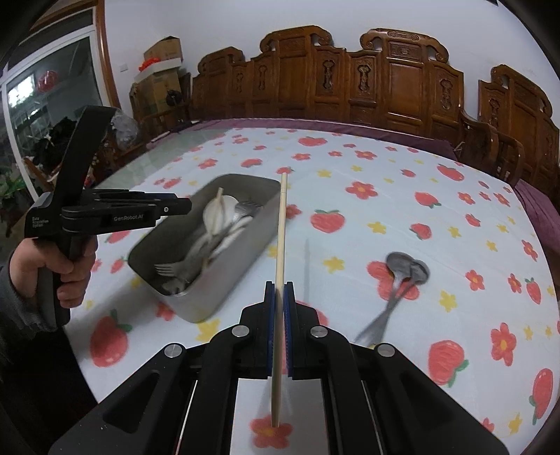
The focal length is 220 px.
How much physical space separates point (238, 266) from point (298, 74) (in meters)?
1.37

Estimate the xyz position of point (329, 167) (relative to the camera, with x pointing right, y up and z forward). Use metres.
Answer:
(0.103, 0.141, 0.422)

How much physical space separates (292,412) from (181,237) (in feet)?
0.86

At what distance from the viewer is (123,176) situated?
0.61 metres

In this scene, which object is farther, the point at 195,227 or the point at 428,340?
the point at 195,227

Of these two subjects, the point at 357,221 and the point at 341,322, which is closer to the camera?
the point at 341,322

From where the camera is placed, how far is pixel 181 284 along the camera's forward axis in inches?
9.31

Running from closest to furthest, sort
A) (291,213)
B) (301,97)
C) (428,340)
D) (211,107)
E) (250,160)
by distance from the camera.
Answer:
(428,340)
(291,213)
(250,160)
(301,97)
(211,107)

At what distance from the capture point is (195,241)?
298 millimetres

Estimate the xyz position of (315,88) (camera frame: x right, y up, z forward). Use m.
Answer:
(0.221, 0.903, 1.082)

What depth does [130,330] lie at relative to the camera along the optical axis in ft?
0.64

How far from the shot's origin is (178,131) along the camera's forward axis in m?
1.42

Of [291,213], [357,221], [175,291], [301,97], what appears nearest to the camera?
[175,291]

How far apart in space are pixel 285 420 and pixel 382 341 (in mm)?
112

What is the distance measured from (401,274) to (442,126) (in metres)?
1.13

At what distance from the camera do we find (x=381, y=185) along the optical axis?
358mm

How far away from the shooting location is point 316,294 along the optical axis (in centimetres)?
21.8

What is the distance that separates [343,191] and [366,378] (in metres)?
0.33

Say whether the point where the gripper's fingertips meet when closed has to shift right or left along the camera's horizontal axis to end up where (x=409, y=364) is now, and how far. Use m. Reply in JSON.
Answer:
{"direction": "right", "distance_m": 0.043}

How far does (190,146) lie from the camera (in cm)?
68.1

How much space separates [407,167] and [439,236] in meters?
0.22

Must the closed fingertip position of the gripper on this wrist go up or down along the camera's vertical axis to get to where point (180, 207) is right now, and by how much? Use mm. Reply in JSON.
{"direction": "up", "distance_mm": 67}

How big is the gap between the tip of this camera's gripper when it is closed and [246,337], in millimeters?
56

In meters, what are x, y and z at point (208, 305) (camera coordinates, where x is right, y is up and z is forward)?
(-0.071, -0.069, 0.199)

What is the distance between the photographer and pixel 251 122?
4.157 feet

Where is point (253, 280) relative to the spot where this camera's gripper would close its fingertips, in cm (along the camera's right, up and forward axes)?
(-3.0, -1.4, 11.0)

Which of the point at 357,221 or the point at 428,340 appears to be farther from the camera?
the point at 357,221
